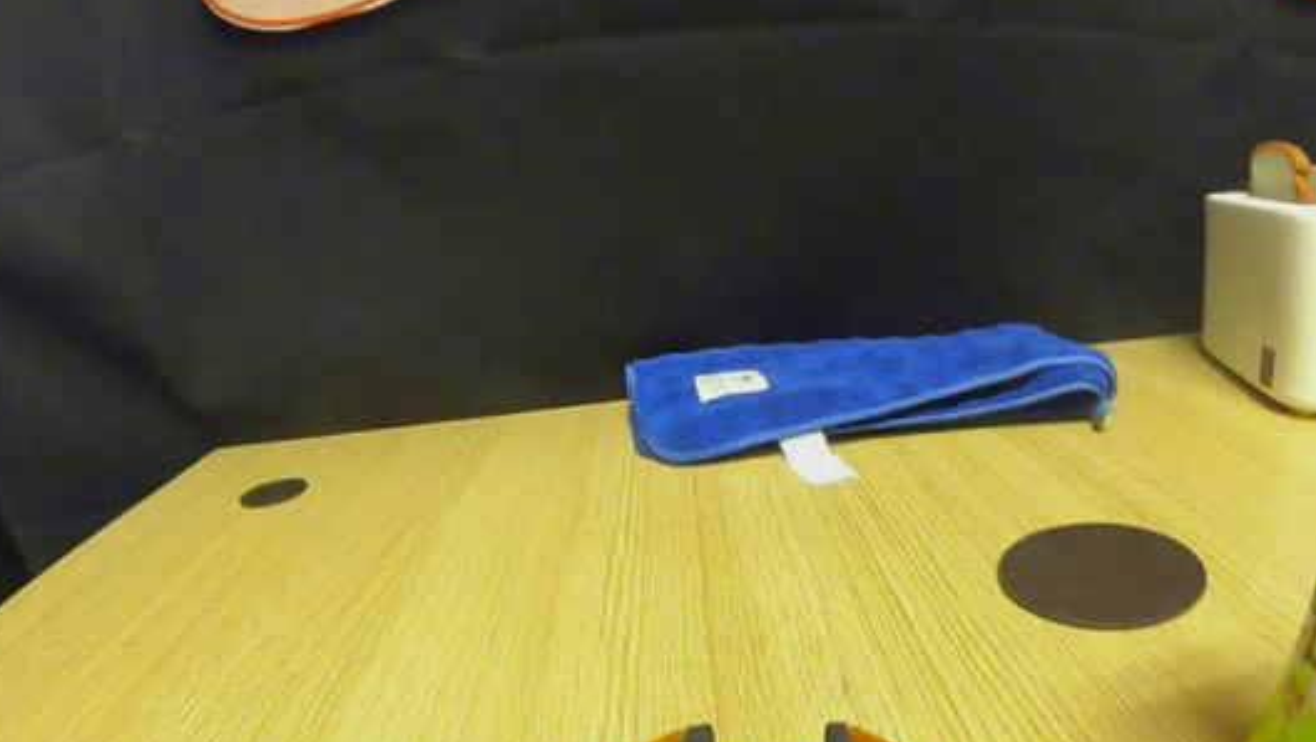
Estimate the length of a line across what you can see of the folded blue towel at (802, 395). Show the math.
Actual size ≈ 34.5 cm
Opposite edges: (631, 413), (1108, 363)
Size in pixels = √((1108 - 631)² + (413 - 363)²) = 480 px
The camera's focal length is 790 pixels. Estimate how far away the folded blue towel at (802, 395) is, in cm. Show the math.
Distance = focal length × actual size / size in pixels = 790 × 34.5 / 480 = 56.8 cm
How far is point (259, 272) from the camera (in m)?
0.541
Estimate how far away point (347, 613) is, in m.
0.351
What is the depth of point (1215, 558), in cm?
32.8
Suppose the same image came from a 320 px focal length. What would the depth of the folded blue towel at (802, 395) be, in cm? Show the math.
Distance = focal length × actual size / size in pixels = 320 × 34.5 / 480 = 23.0 cm
